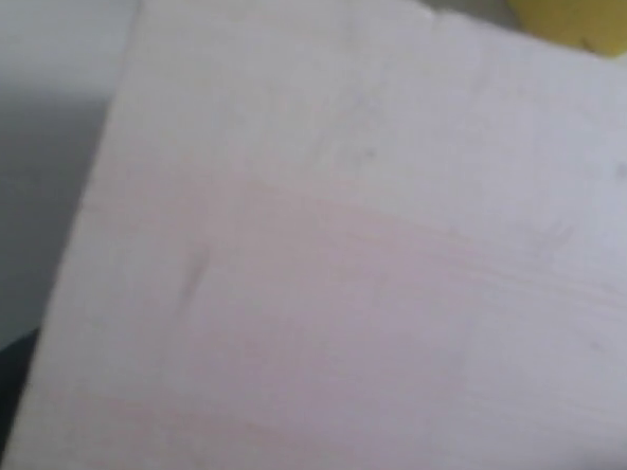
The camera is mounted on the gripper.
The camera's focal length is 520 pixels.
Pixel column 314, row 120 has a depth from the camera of 55 mm.
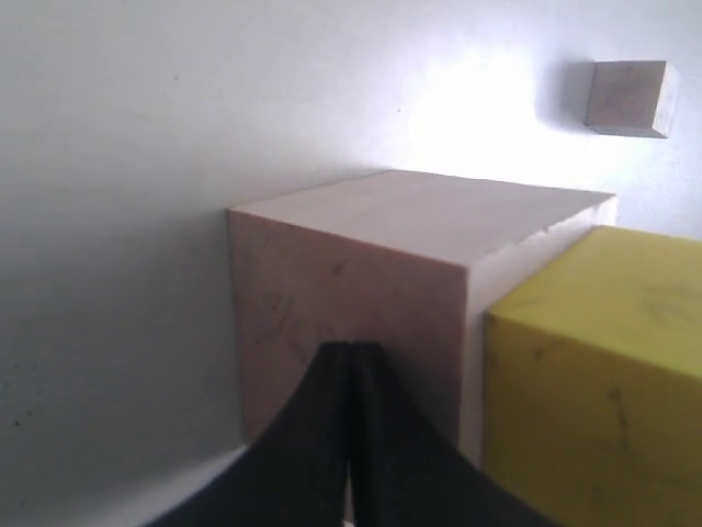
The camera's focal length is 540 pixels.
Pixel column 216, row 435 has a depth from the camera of 166 mm.
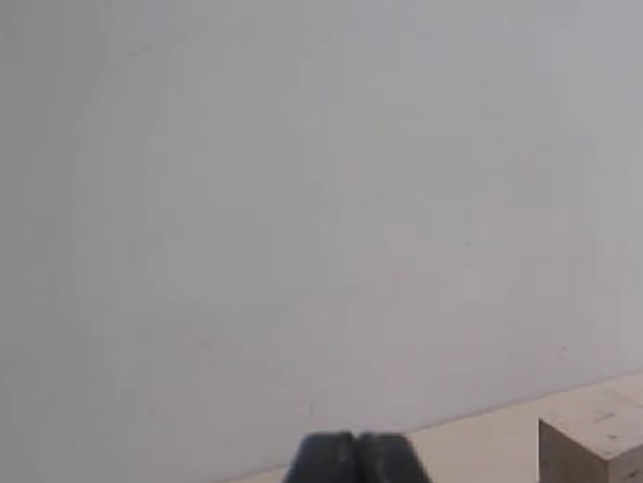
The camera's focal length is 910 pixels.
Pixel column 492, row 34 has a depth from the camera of 740 mm.
